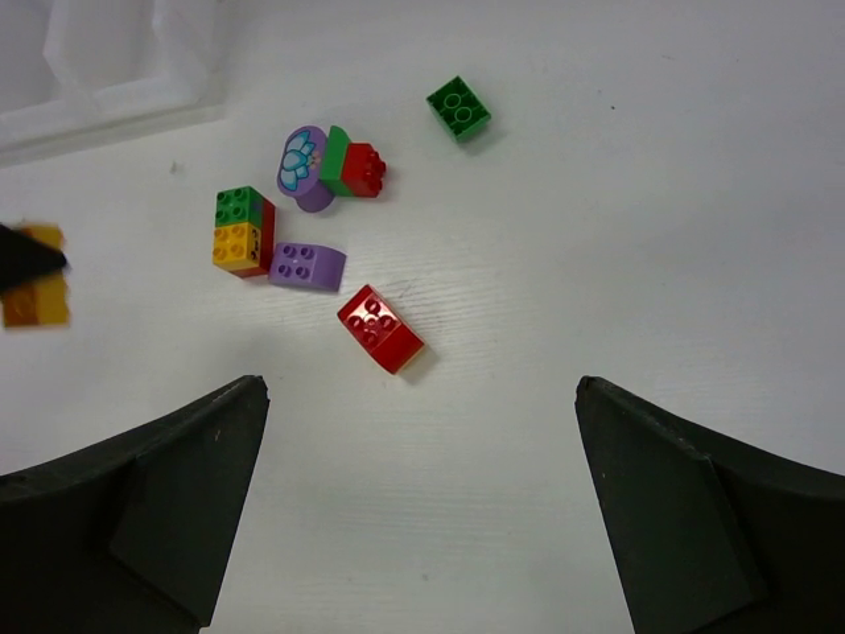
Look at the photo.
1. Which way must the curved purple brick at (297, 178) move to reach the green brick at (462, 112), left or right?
right
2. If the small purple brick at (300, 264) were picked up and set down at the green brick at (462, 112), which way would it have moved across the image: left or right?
right
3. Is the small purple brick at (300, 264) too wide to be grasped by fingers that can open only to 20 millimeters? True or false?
True
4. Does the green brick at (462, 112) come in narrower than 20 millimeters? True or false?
False
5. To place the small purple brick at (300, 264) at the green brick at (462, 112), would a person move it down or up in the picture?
up
